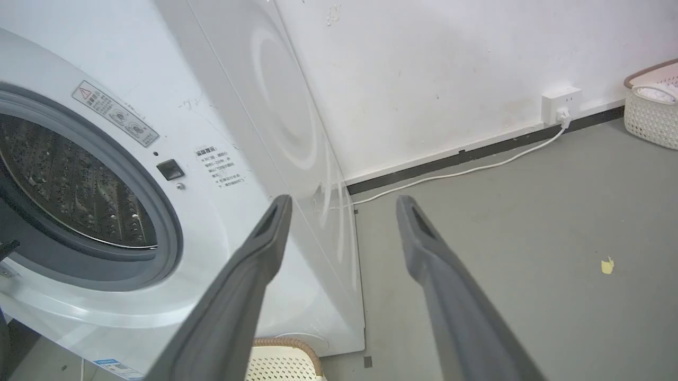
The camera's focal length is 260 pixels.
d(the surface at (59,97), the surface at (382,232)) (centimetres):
70
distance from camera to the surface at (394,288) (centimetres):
61
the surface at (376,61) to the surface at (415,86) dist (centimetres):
13
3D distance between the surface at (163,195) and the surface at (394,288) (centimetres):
51
